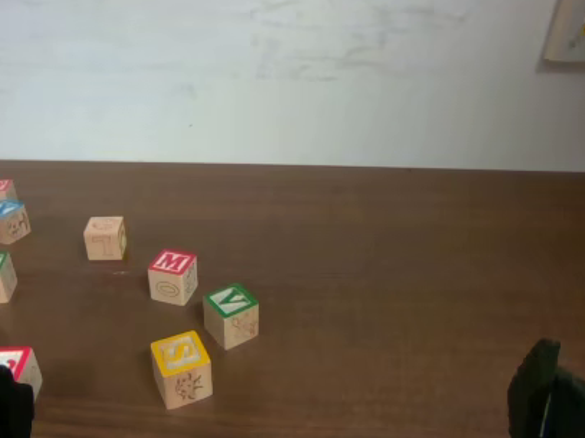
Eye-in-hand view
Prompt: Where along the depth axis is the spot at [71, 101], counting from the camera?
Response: around 22.2 inches

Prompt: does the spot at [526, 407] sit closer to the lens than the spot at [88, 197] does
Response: yes

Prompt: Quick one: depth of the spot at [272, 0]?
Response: around 20.8 inches

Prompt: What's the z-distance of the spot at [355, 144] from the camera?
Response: around 24.5 inches

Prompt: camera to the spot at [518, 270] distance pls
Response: around 17.4 inches

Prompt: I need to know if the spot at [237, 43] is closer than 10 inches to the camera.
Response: no

